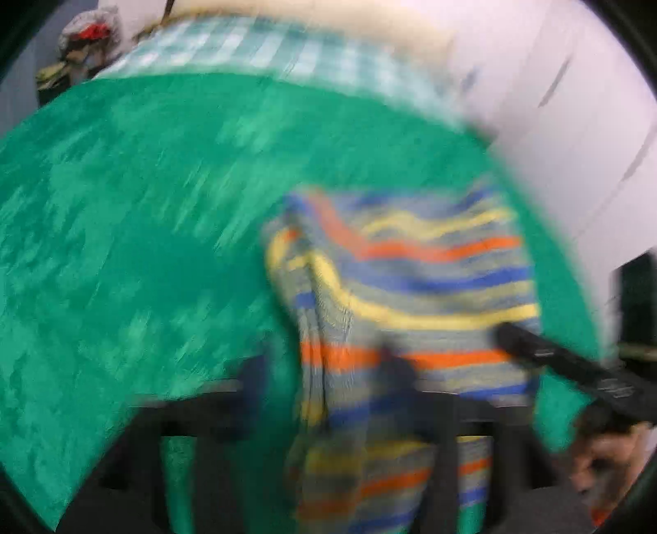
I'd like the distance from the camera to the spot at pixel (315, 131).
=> 33.7 cm
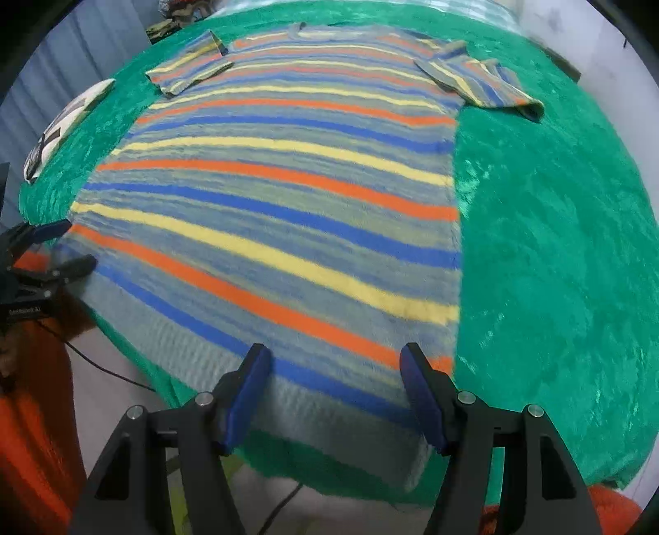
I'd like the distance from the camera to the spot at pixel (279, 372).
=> 11.1 cm
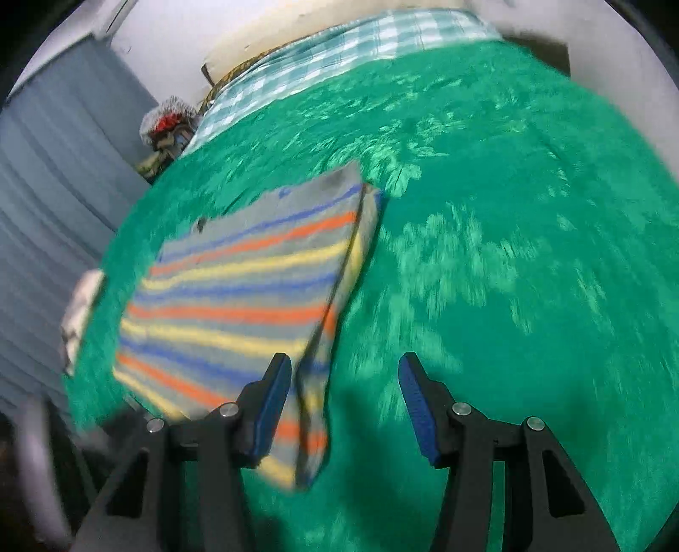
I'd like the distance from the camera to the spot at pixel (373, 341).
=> 14.9 cm
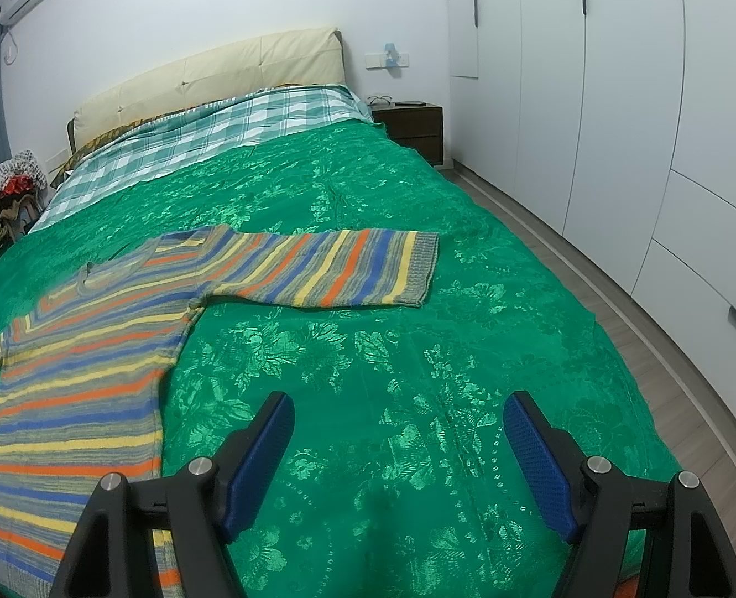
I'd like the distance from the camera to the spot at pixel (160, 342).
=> 28.7 cm
